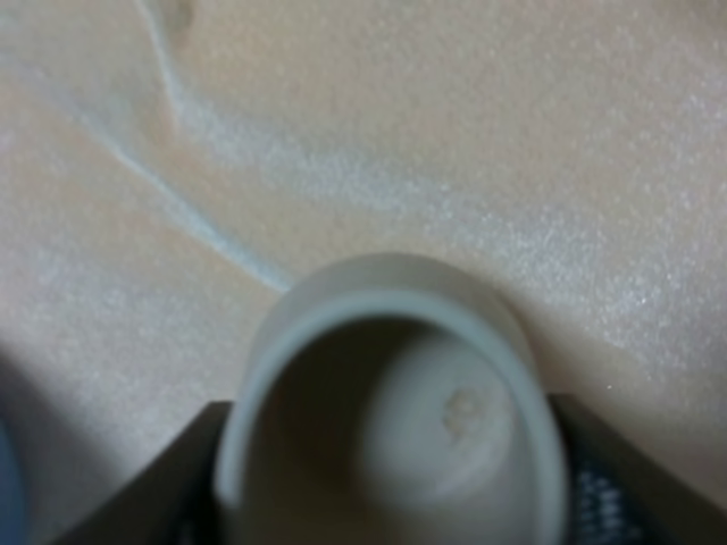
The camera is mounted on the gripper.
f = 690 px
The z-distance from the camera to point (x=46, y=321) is 15.0 cm.
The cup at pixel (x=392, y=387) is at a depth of 13.2 cm.
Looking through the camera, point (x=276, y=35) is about 13.2 cm away.
